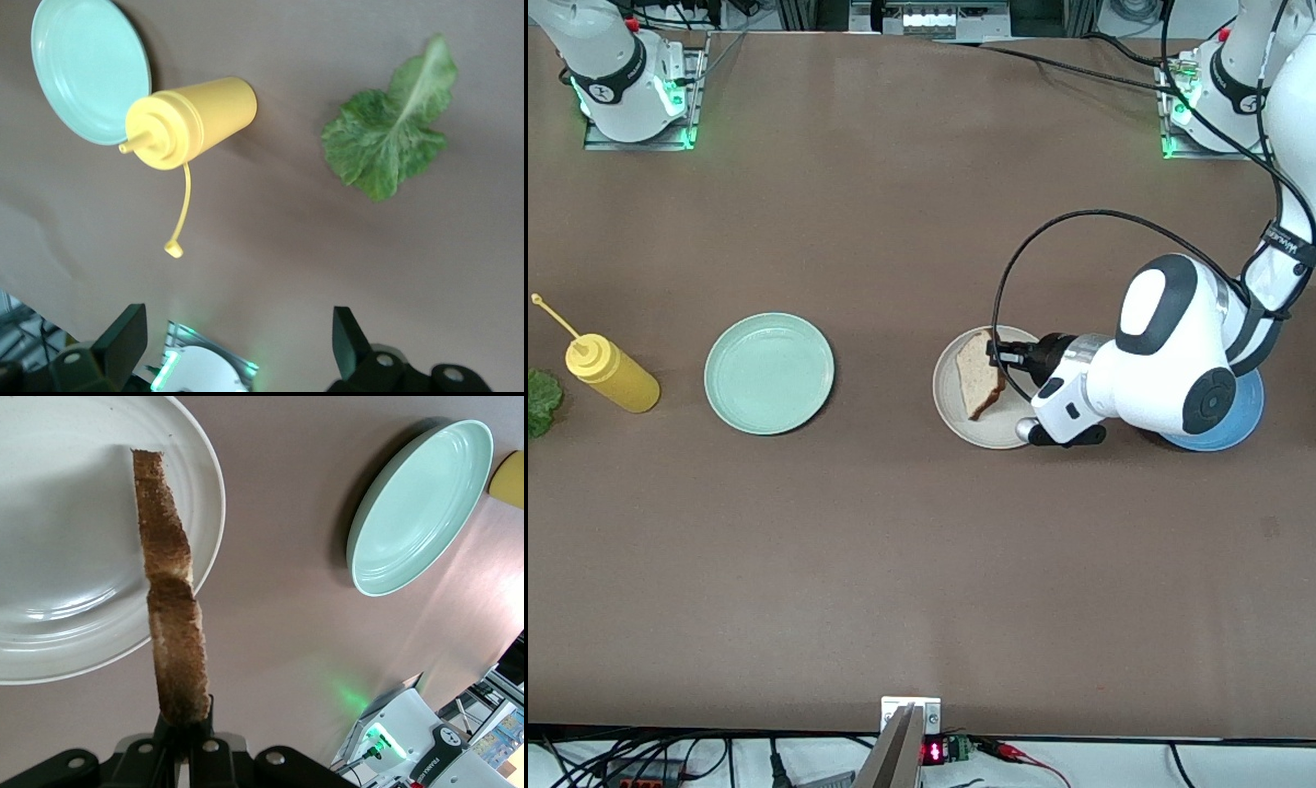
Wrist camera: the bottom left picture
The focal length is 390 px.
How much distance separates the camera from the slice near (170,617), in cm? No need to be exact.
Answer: ~13 cm.
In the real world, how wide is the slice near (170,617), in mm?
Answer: ~15 mm.
